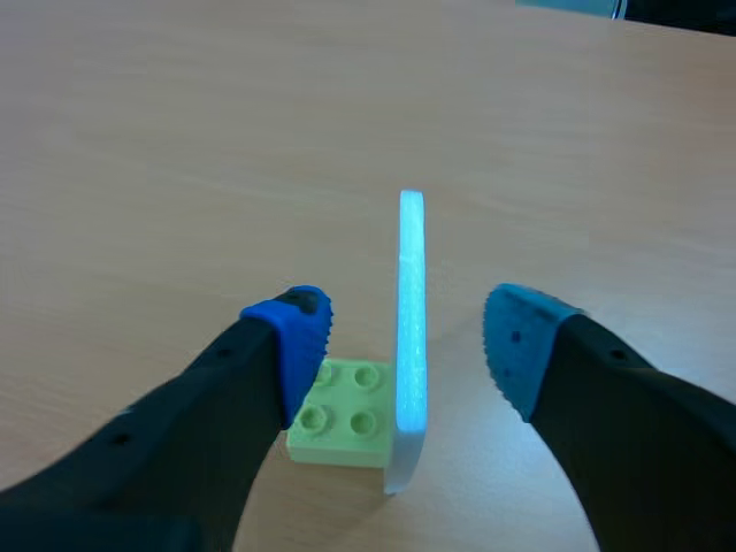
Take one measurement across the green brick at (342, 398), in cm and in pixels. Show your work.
True span ~ 3.5 cm
Opposite edges: (337, 465), (345, 360)
Span in pixels = sqrt((345 - 337)**2 + (465 - 360)**2) = 105 px
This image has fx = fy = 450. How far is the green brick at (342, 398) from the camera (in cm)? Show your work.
Distance = focal length * true span / span in pixels = 450 * 3.5 / 105 = 15.0 cm
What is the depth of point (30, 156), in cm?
24.0
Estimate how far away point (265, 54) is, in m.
0.314
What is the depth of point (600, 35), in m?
0.370
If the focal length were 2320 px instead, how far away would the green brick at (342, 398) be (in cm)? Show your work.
Distance = focal length * true span / span in pixels = 2320 * 3.5 / 105 = 77.3 cm
